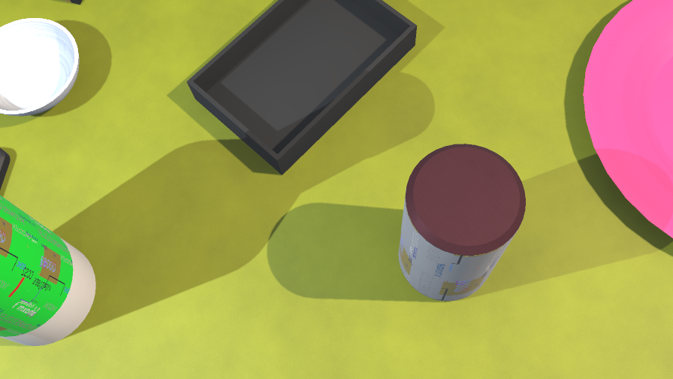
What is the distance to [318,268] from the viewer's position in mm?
484

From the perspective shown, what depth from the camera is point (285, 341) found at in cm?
46.6

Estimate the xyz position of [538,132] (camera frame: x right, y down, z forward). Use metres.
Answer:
(0.155, -0.043, 0.514)

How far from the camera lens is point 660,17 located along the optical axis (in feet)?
1.747

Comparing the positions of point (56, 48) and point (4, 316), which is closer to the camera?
point (4, 316)

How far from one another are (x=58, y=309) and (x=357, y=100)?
26.4cm

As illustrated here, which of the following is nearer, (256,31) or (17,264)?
(17,264)

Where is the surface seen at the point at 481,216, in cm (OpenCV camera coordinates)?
(7.9, 1.4, 36.4)

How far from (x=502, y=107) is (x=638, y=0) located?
0.141 meters

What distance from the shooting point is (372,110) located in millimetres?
529

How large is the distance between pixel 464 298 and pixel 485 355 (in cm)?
4.0

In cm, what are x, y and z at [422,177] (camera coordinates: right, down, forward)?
(4.8, -0.6, 37.4)

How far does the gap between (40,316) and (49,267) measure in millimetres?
35

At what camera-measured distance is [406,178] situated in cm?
50.6

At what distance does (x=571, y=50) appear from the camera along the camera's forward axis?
0.540 metres

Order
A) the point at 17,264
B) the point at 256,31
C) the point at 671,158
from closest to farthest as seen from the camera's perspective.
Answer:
the point at 17,264 → the point at 671,158 → the point at 256,31

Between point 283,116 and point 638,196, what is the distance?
0.267 meters

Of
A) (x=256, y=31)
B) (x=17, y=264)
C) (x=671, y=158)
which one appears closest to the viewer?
(x=17, y=264)

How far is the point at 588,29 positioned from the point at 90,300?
438 mm

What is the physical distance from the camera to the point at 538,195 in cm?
49.6

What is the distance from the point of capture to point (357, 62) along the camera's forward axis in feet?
1.779

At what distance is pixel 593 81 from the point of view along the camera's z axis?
51.1cm
